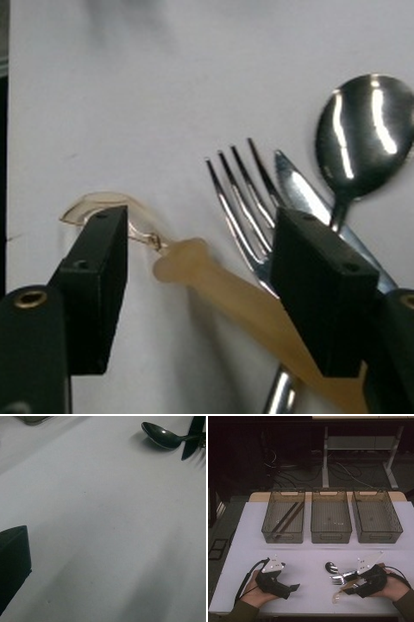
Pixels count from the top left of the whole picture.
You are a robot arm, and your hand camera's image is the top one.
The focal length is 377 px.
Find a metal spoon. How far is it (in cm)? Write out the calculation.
Location: (364, 121)
Edge pixels: (323, 112), (390, 177)
Size in pixels = sqrt((390 - 323)**2 + (177 - 112)**2) = 93 px
Actual size ~ 3.5 cm
Distance = focal length * actual size / size in pixels = 377 * 3.5 / 93 = 14.2 cm
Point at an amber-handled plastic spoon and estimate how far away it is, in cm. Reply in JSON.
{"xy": [230, 292], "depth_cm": 12.8}
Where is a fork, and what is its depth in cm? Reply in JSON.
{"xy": [242, 207], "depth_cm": 14.7}
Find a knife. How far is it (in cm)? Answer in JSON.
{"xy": [306, 202], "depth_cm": 14.4}
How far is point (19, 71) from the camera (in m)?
0.20
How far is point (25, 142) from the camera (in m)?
0.18
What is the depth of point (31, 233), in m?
0.15
